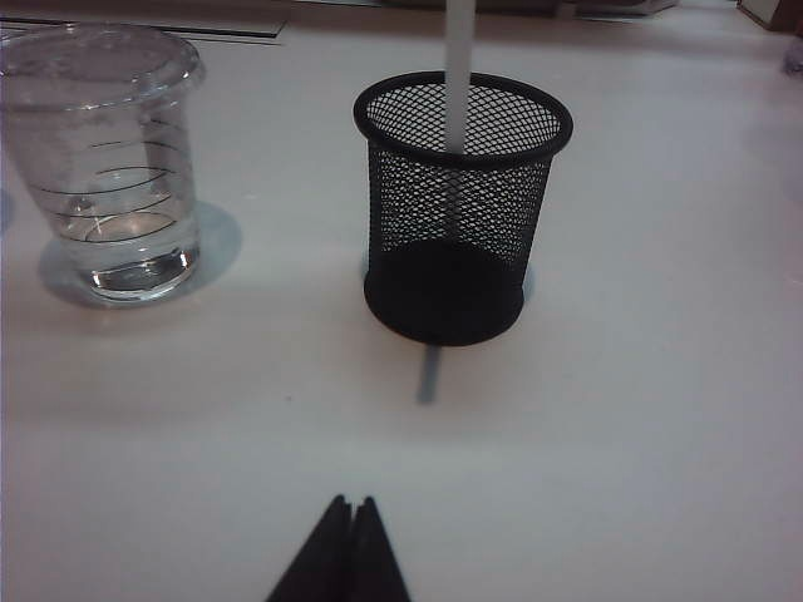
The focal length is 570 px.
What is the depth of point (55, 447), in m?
0.219
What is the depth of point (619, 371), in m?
0.264
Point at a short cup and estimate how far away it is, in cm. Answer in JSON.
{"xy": [112, 163], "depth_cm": 23.0}
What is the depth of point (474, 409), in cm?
24.3
